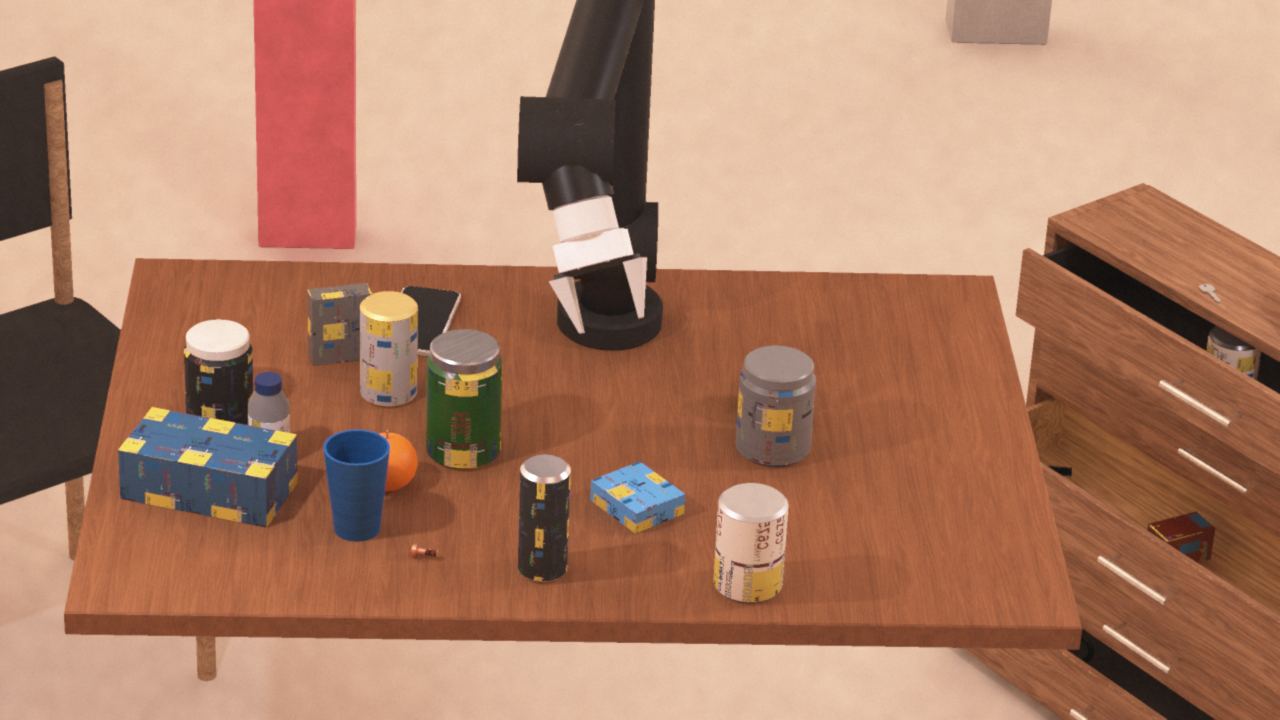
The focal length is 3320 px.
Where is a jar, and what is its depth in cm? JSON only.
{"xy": [218, 371], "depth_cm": 372.7}
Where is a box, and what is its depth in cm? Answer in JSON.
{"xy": [335, 323], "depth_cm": 389.0}
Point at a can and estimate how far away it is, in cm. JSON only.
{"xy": [544, 518], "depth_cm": 350.0}
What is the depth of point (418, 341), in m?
3.954
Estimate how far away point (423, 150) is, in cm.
638.5
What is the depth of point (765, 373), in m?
3.714
